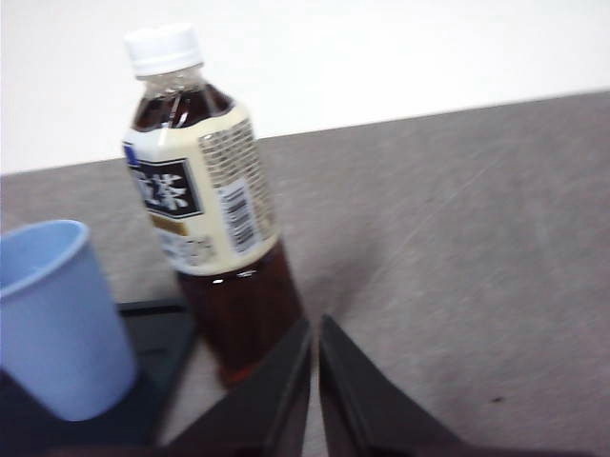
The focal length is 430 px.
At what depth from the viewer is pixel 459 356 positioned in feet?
0.866

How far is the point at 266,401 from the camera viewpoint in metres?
0.078

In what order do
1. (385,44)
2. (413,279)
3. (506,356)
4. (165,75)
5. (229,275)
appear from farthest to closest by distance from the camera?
(385,44) > (413,279) > (506,356) > (229,275) > (165,75)

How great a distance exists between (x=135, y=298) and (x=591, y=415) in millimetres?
334

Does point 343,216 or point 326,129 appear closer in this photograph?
point 343,216

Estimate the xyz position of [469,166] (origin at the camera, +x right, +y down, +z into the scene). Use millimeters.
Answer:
(177, -69, 485)

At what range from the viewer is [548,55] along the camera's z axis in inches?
24.77

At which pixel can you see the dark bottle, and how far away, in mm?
[213, 204], 185 mm

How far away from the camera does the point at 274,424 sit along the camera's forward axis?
7.2 centimetres

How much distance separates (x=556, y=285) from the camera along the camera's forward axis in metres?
0.302

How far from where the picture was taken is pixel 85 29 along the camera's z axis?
0.658m

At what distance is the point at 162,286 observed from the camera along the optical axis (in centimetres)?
38.1

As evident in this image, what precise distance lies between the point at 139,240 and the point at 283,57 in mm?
363

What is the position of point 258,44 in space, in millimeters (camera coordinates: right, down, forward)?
(-81, -276, 650)

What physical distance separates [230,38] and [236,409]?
2.181ft

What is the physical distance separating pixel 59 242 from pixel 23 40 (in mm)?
563

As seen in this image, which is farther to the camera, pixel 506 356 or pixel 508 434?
pixel 506 356

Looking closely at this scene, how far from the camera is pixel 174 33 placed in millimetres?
172
